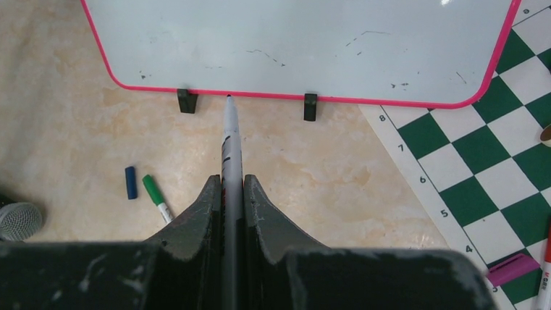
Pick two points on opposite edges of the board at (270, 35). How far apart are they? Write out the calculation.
Real size ≈ 41.6 cm
Edge pixels: (95, 35), (507, 35)
Size in pixels = 507 − 95 = 412 px
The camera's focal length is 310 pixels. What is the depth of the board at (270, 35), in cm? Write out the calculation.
Depth = focal length × real size ÷ size in pixels = 310 × 41.6 ÷ 412 = 31.3 cm
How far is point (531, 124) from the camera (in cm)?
29.7
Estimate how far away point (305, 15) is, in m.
0.29
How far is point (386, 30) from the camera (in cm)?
27.6
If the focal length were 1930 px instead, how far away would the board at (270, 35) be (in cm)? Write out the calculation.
Depth = focal length × real size ÷ size in pixels = 1930 × 41.6 ÷ 412 = 194.9 cm
